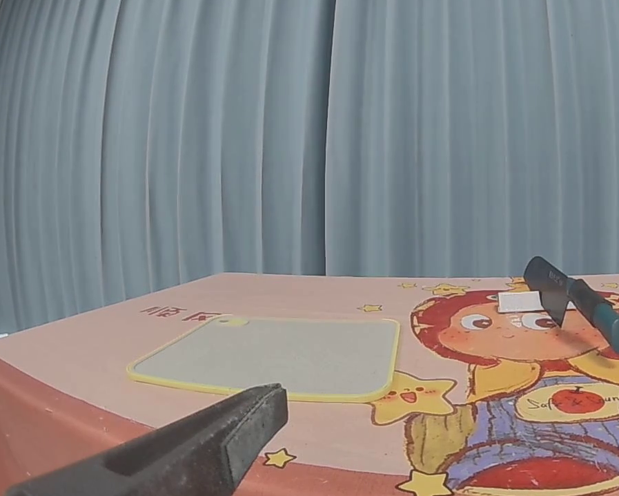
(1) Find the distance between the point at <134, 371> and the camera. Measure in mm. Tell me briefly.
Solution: Depth: 340 millimetres.
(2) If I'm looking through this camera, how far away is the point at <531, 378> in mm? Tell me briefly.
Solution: That's 251 millimetres.
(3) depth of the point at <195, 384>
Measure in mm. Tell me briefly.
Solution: The camera is 314 millimetres from the point at <195, 384>.
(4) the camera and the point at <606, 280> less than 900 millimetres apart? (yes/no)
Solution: yes
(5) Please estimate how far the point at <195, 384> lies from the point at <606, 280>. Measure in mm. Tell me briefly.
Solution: They're about 673 millimetres apart.
